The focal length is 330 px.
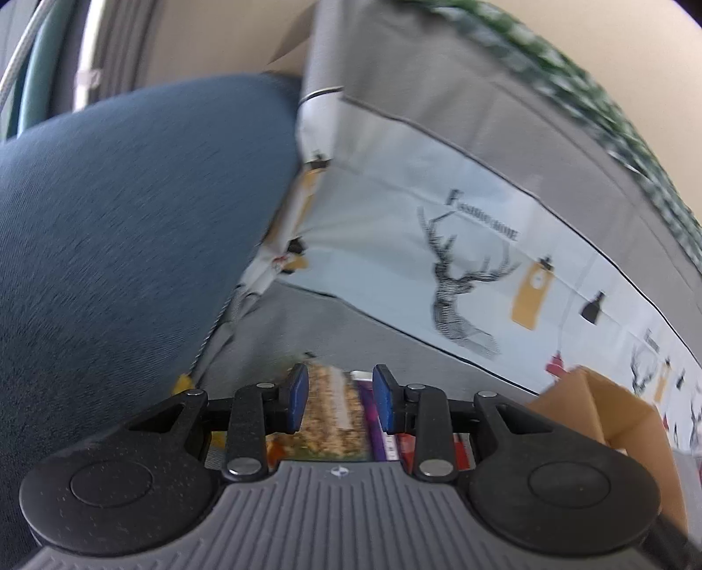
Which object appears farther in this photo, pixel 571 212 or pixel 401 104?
pixel 571 212

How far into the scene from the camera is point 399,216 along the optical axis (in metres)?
0.443

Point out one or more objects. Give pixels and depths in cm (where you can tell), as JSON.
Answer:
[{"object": "box", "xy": [614, 408]}, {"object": "dark blue cushion", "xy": [131, 219], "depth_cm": 11.9}, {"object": "sofa seat", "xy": [280, 333], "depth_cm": 30.7}, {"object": "red pack", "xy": [460, 443]}, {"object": "purple pack", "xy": [371, 420]}]

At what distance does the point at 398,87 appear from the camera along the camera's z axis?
376 mm

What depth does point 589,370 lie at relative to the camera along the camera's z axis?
0.853 feet

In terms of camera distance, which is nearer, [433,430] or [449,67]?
[433,430]

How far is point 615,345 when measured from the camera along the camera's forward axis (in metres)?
0.514

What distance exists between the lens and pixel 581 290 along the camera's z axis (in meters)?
0.493

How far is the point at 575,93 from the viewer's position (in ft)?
1.097

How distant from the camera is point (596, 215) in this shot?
1.448 feet

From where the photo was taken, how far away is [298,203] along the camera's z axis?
33.7 cm

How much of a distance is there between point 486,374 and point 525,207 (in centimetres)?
26.8

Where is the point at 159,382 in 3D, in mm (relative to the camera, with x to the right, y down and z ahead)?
(-87, 42, 134)

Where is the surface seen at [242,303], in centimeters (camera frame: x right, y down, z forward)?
(-9.7, 0.9, 30.9)

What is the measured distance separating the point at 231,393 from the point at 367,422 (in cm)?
12.0

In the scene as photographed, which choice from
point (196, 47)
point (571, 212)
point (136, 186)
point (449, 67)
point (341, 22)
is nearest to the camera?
point (136, 186)

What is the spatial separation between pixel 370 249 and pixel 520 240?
0.812 ft

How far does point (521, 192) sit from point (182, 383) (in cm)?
50.7
